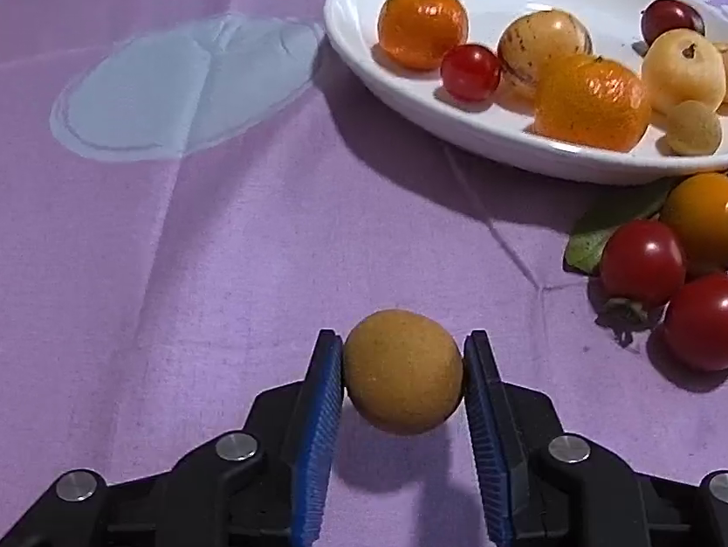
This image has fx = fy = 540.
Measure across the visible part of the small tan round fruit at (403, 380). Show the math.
True size ≈ 2.8 cm
Endpoints: (403, 310), (403, 435)
Apparent size = 435 − 310 = 125 px
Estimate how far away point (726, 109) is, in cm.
25.3
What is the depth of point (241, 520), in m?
0.065
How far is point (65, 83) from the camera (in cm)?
28.1
